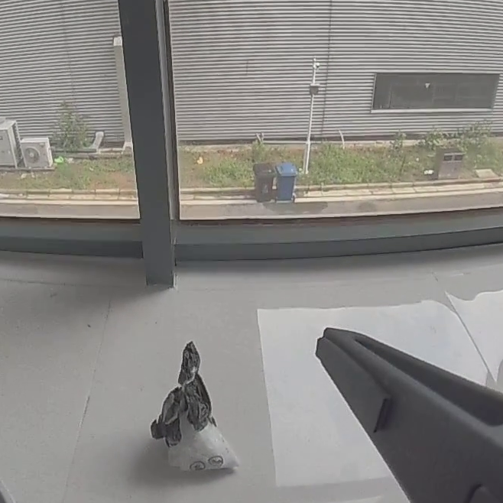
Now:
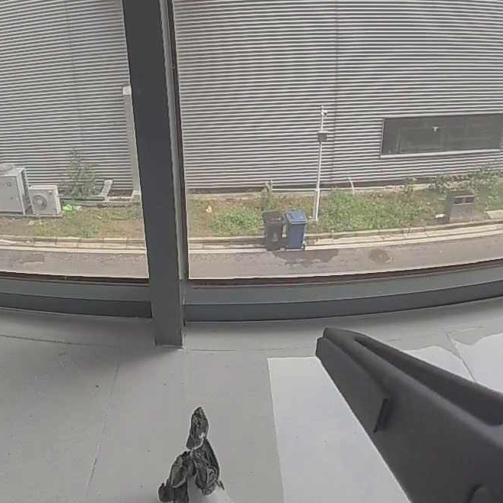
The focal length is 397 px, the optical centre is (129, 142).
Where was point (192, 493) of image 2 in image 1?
[184, 429]
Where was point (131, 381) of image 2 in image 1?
[123, 331]
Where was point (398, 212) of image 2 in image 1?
[387, 167]
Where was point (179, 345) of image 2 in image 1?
[170, 285]
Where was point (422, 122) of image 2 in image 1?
[414, 79]
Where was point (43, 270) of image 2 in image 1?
[35, 223]
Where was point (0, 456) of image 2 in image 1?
out of view
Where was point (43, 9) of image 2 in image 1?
out of view
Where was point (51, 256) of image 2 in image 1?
[43, 209]
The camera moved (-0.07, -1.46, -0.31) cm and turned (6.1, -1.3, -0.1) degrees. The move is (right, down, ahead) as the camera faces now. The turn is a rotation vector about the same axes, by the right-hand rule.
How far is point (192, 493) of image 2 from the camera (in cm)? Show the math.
Match in image 1: (184, 429)
Lens distortion: too large to triangulate
Estimated depth ≈ 46.4 cm
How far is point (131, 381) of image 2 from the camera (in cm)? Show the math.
Match in image 1: (123, 331)
Lens distortion: too large to triangulate
Estimated depth ≈ 77.5 cm
